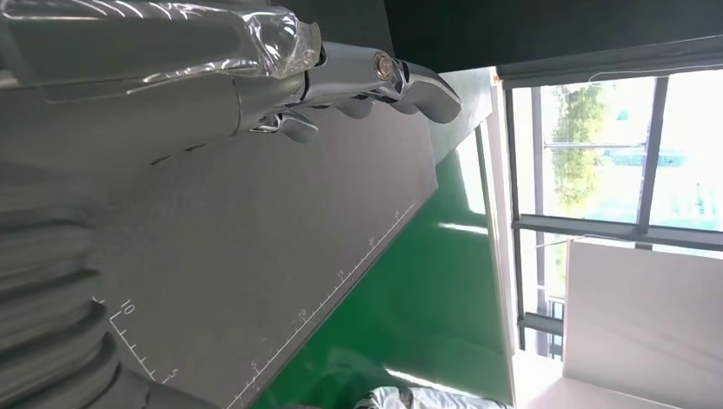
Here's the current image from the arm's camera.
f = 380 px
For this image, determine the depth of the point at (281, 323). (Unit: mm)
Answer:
about 271 millimeters
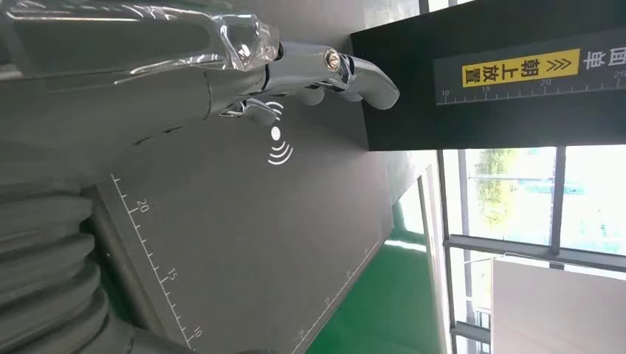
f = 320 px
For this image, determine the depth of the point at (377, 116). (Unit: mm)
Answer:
about 409 millimeters
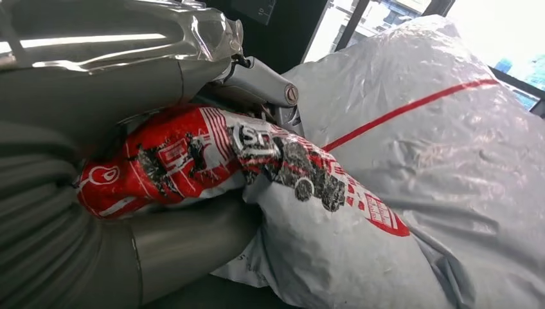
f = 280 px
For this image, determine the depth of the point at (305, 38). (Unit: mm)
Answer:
about 320 millimeters
